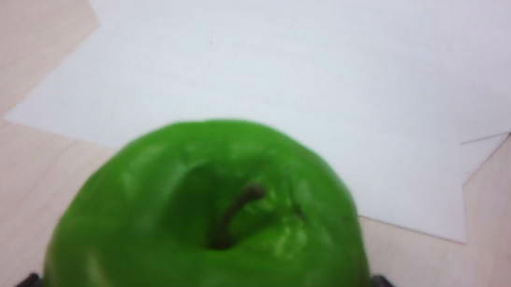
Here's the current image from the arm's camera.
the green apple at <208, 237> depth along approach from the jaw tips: 5 mm
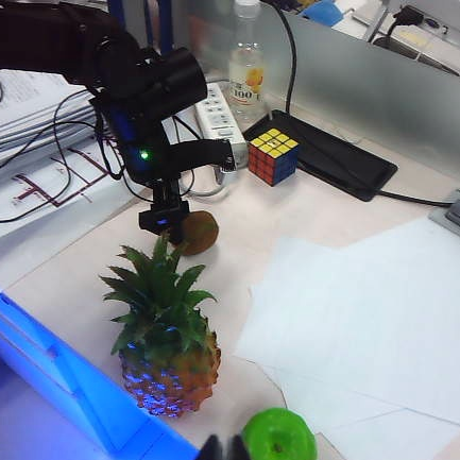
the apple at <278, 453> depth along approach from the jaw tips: 233 mm
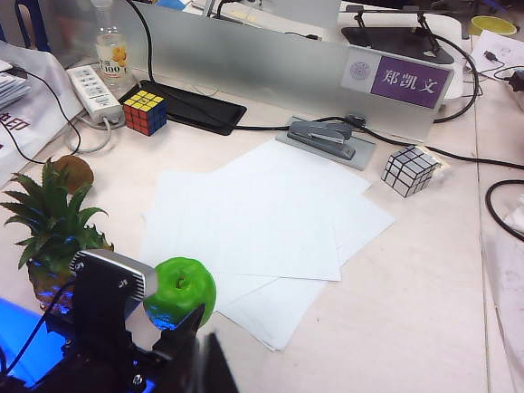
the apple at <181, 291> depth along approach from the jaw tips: 243 mm
